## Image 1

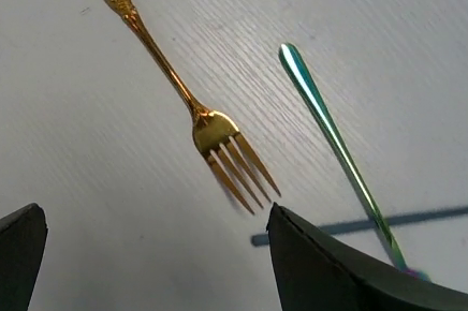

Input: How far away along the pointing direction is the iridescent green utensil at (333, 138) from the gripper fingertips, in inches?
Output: 3.5 inches
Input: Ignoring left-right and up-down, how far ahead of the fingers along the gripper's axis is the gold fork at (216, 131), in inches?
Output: 3.8 inches
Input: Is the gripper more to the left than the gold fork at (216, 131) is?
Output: Yes
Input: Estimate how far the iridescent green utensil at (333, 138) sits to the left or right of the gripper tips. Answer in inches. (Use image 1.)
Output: Right by 3.9 inches
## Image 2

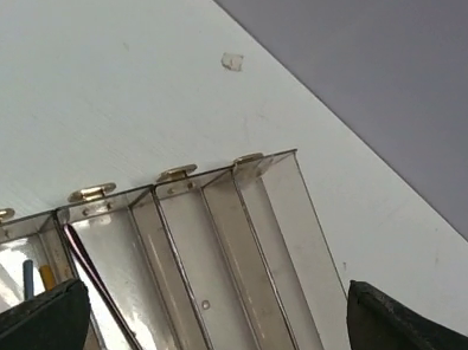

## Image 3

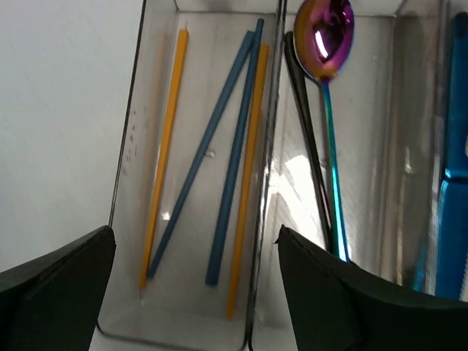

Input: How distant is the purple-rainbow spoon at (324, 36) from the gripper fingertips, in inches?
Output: 6.0 inches
